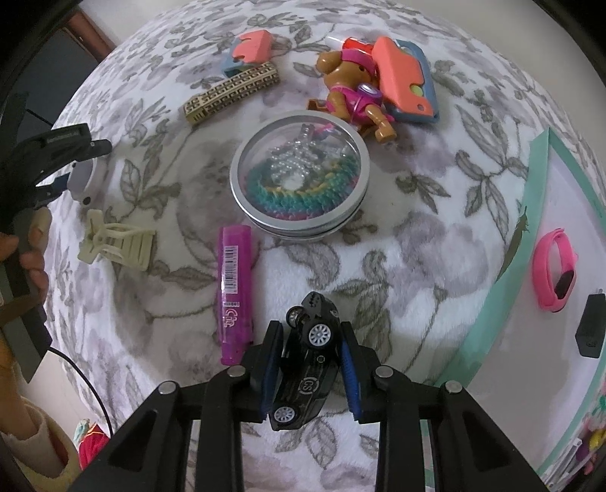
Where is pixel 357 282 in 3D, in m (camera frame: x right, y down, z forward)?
(0.027, 0.009, 0.124)

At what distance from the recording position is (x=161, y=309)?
0.13 metres

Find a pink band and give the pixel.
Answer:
(555,265)

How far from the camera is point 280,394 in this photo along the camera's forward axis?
96 mm

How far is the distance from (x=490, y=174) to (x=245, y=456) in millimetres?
266

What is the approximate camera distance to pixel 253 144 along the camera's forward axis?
0.11 metres

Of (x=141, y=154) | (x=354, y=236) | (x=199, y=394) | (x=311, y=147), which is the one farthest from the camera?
(x=141, y=154)

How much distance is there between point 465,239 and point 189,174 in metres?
0.19

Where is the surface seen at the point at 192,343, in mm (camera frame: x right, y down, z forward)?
(-72, 49, 128)

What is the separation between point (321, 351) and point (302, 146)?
0.322 feet

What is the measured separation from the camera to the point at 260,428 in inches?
4.69

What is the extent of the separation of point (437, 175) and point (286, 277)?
0.376 ft

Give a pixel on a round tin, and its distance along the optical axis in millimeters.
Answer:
(299, 174), 103 millimeters

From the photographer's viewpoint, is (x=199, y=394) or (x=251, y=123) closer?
(x=199, y=394)

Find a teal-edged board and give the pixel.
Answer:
(530, 212)

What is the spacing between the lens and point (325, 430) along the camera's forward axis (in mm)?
116

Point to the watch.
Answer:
[85,176]

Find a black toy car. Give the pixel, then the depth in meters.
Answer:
(303,382), 0.096 meters

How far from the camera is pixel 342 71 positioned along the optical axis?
11.0cm

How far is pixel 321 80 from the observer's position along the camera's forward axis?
5.53 inches

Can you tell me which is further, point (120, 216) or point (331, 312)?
point (120, 216)

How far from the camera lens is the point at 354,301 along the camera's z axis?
12.3 cm
